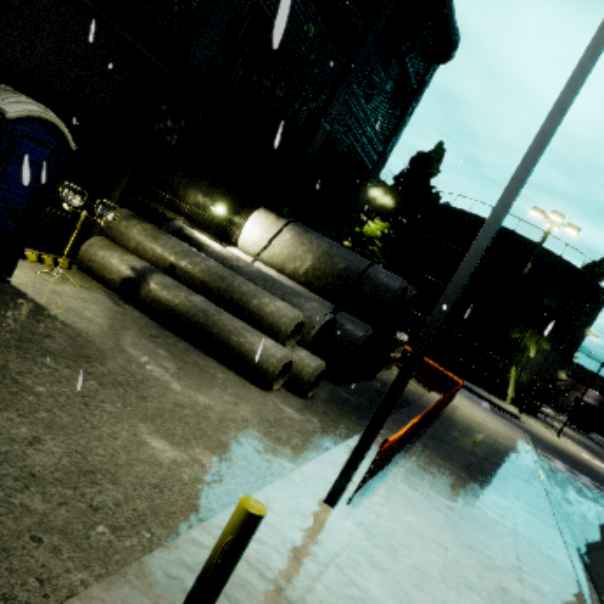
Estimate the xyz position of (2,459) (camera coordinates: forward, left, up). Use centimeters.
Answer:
(524, 278, -149)

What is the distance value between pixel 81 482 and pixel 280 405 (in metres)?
6.33

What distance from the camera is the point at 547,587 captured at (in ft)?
28.5

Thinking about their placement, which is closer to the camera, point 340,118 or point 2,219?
point 2,219

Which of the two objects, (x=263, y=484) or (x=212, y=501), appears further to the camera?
(x=263, y=484)

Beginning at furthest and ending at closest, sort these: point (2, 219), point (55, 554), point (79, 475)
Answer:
point (2, 219), point (79, 475), point (55, 554)

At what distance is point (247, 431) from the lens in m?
9.12

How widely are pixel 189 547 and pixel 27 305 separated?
618 cm

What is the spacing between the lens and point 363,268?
17758mm

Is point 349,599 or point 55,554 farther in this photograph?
point 349,599

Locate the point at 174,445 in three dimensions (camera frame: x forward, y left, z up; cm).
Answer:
(729, 166, -191)

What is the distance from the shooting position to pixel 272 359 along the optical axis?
1187cm

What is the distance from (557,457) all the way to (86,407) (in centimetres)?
2855

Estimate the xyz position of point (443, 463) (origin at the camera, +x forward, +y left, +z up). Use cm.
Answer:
(1336, -352, -400)

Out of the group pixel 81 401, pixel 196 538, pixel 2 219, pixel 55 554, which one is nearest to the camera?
pixel 55 554

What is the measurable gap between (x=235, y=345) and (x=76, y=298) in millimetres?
3299

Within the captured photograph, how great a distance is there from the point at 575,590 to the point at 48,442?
351 inches

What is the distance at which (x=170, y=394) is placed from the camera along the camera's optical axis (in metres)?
8.98

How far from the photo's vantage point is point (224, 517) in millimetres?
5873

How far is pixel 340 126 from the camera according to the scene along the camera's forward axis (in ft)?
77.4

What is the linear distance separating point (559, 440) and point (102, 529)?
41094 mm

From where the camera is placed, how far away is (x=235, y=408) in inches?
390

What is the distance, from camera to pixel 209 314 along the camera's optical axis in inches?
494
